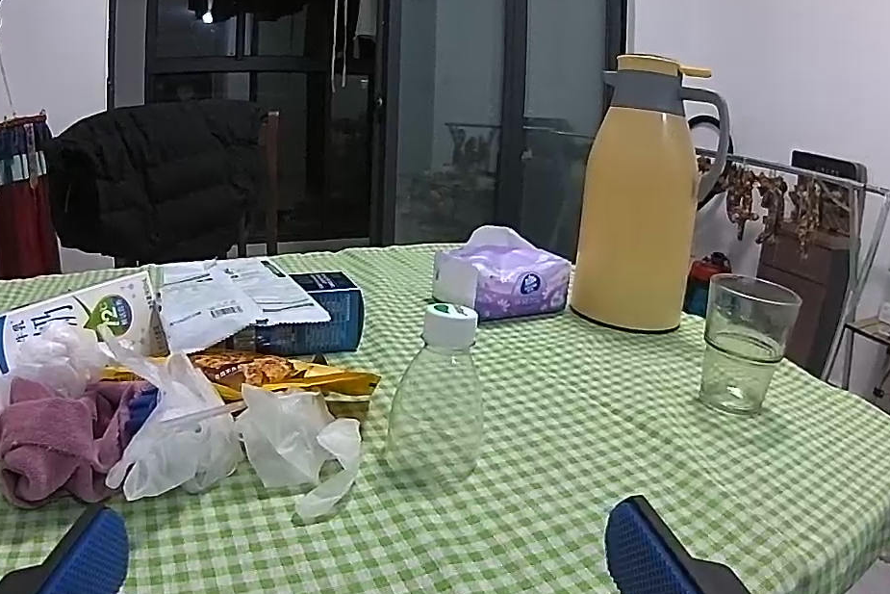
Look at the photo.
Looking from the camera, should the label 'the tall yellow jug at pixel <642, 199> is on the right of the tissue pack at pixel <497, 273>' be rejected? no
Camera's view: is rightward or leftward the way to push the tissue pack at pixel <497, 273> so it ends up touching the tall yellow jug at pixel <642, 199>? rightward
